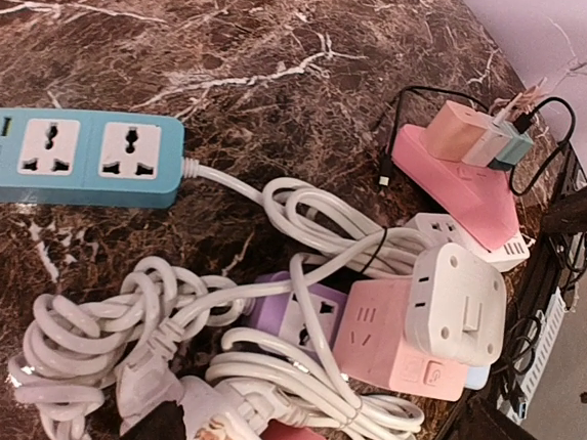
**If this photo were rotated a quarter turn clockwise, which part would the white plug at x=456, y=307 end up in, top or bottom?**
Bottom

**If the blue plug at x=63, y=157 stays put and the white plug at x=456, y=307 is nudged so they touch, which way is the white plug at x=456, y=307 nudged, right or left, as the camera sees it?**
Left

